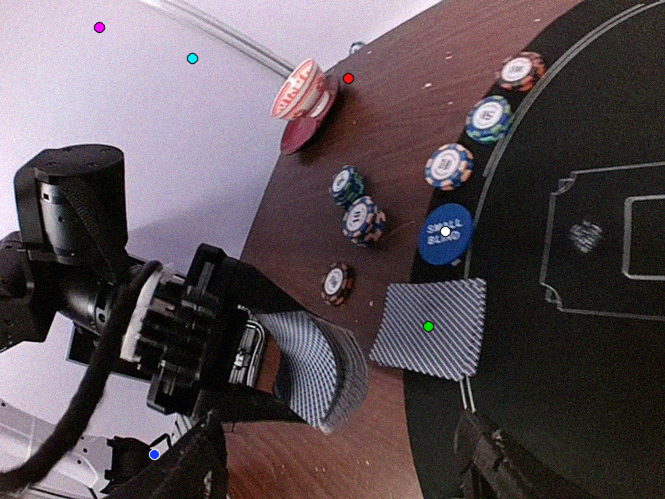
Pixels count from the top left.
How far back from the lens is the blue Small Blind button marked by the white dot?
25.0 centimeters

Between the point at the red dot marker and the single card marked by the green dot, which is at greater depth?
the point at the red dot marker

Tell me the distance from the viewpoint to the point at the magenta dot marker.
48.0 centimeters

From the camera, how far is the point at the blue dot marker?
37.7 centimeters

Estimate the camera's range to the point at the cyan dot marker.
60.0 centimeters

